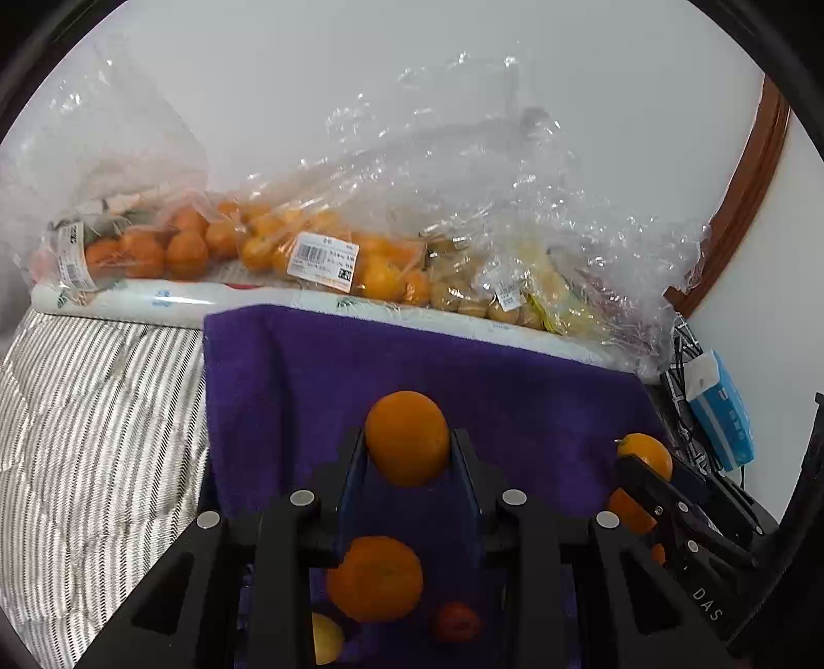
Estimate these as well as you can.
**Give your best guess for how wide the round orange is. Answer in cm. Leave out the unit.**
3.0

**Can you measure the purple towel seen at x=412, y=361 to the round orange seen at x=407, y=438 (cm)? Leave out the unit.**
9.5

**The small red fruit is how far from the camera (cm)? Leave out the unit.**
10.1

